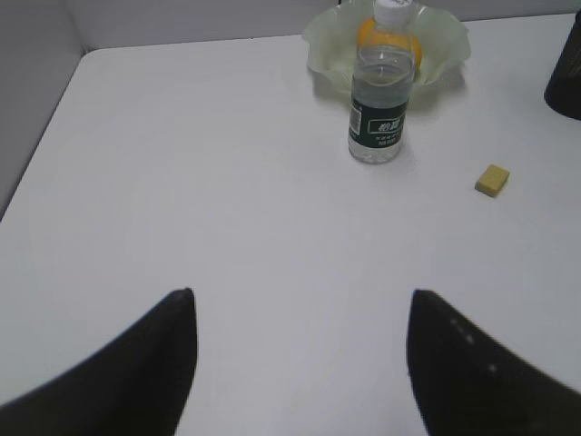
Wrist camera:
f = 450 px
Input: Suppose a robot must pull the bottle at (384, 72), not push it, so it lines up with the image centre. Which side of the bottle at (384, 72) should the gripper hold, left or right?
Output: Left
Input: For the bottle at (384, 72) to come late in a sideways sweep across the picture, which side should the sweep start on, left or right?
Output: Left
